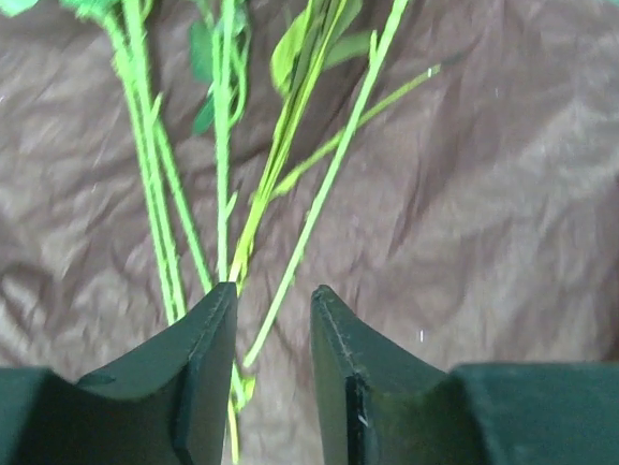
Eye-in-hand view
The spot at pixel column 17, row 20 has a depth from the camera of 261 mm.
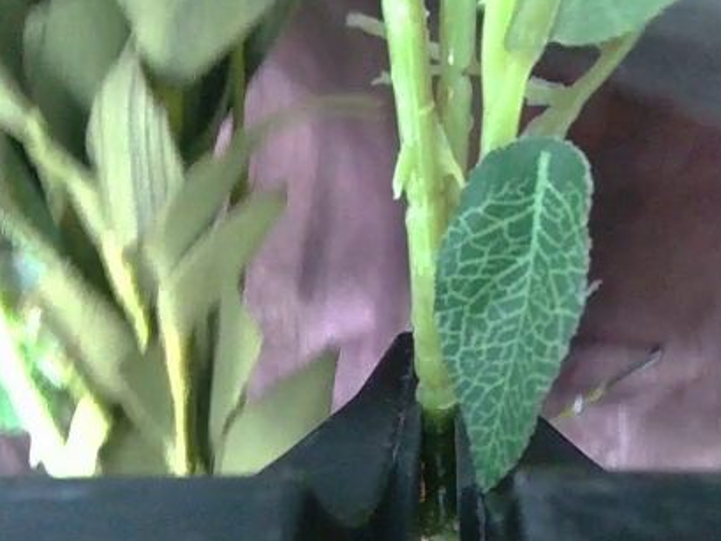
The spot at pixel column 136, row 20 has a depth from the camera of 88 mm.
